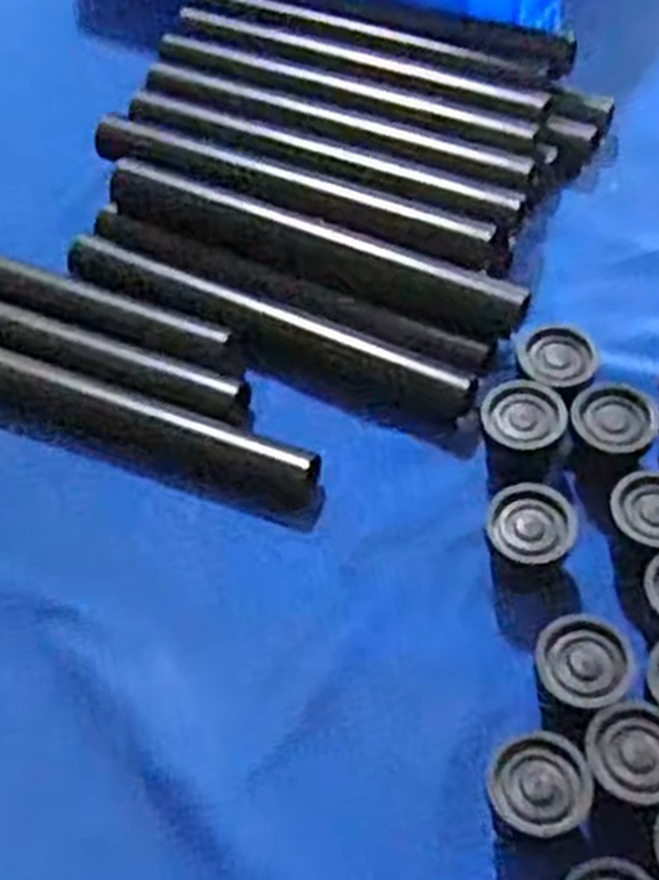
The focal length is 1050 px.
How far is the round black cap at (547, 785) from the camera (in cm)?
37.0
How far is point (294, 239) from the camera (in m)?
0.51
